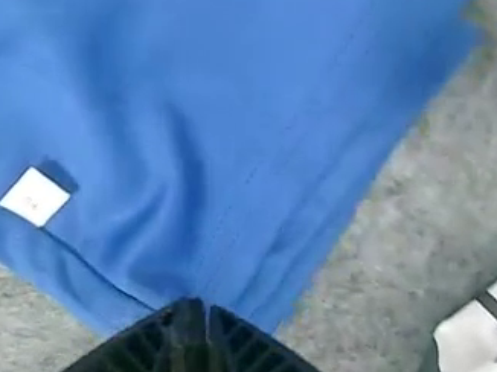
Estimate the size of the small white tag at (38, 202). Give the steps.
Actual size ≈ 1.5 cm
Edge pixels: (14, 184), (54, 214)
Apparent size = sqrt((54 - 14)^2 + (214 - 184)^2) = 50 px
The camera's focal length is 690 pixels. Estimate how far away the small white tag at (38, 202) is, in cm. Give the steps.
Depth = focal length * actual size / apparent size = 690 * 1.5 / 50 = 20.7 cm
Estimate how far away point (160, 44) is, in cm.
20.3
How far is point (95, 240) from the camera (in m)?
0.215
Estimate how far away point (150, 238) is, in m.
0.216
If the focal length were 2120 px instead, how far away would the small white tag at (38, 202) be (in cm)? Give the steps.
Depth = focal length * actual size / apparent size = 2120 * 1.5 / 50 = 63.6 cm
